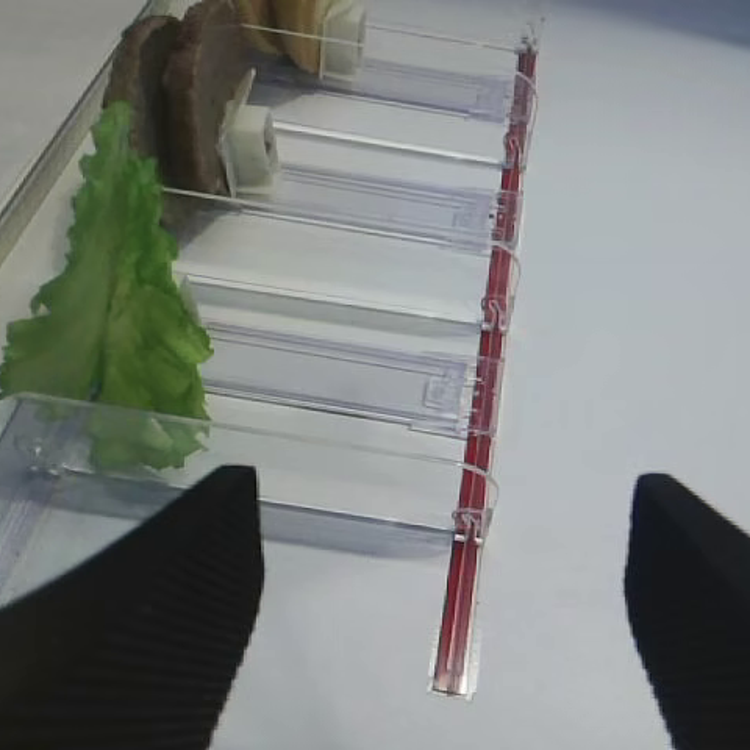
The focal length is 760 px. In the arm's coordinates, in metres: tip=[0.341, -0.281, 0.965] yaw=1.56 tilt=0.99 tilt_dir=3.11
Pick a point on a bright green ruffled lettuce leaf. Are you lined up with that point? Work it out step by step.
Bright green ruffled lettuce leaf: pixel (113, 335)
Going straight down, the gripper lands at: (431, 708)
Gap right in the picture ≈ -0.116 m
Gap up in the picture ≈ 0.112 m
Picture right, in the arm's axes = (cos(yaw), sin(yaw)) = (cos(1.56), sin(1.56)) = (0.011, 1.000)
Picture up, in the arm's axes = (-sin(yaw), cos(yaw)) = (-1.000, 0.011)
Move = gap right × picture right + gap up × picture up = -0.116 × (0.011, 1.000) + 0.112 × (-1.000, 0.011) = (-0.113, -0.115) m
Goal = tip + move = (0.341, -0.281) + (-0.113, -0.115) = (0.228, -0.396) m
Length of the move = √((-0.113)² + (-0.115)²) = 0.161 m
Lined up (within 0.02 m)? 0.161 ≥ 0.02, so no
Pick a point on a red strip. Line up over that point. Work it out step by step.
Red strip: pixel (463, 569)
Going straight down, the gripper lands at: (431, 708)
Gap right in the picture ≈ 0.011 m
Gap up in the picture ≈ 0.049 m
Picture right, in the arm's axes = (cos(yaw), sin(yaw)) = (cos(1.56), sin(1.56)) = (0.011, 1.000)
Picture up, in the arm's axes = (-sin(yaw), cos(yaw)) = (-1.000, 0.011)
Move = gap right × picture right + gap up × picture up = 0.011 × (0.011, 1.000) + 0.049 × (-1.000, 0.011) = (-0.049, 0.012) m
Goal = tip + move = (0.341, -0.281) + (-0.049, 0.012) = (0.292, -0.269) m
Length of the move = √((-0.049)² + 0.012²) = 0.050 m
Lined up before moving (within 0.02 m)? 0.050 ≥ 0.02, so no
